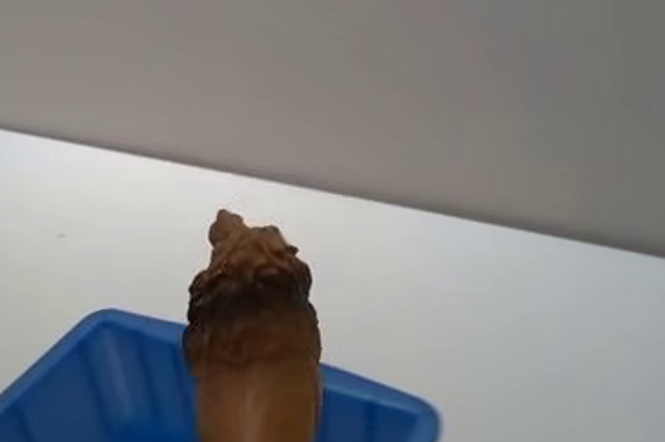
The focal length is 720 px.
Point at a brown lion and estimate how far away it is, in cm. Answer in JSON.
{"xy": [250, 364], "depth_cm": 16.8}
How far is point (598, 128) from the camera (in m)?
0.446
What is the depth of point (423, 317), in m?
0.440
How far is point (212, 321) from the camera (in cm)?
17.1
